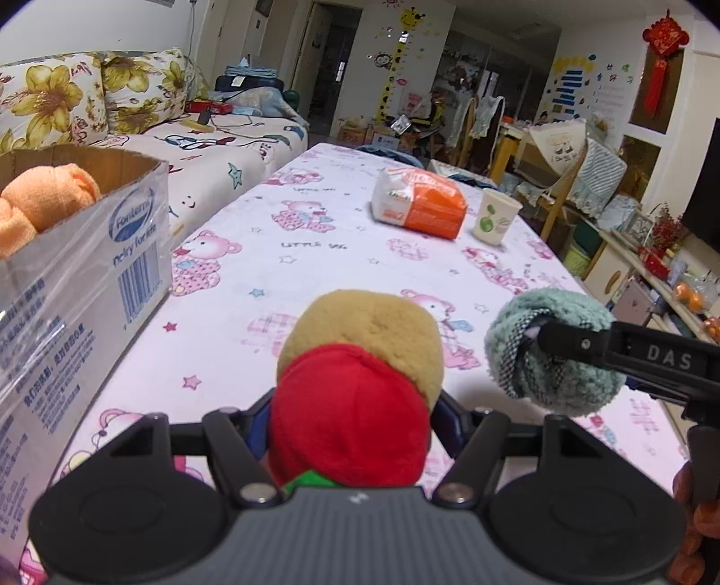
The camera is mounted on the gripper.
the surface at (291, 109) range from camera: 1.46 meters
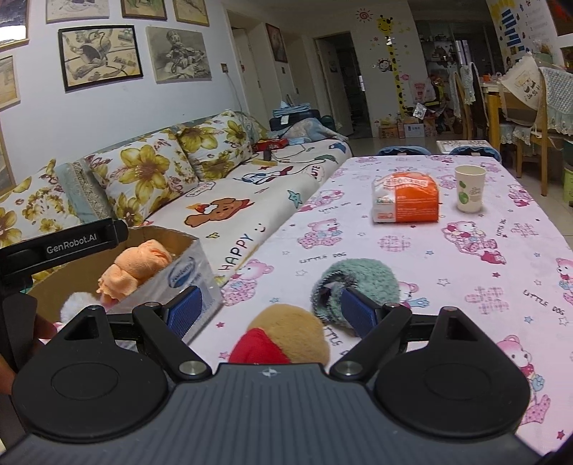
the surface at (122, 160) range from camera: 0.91 meters
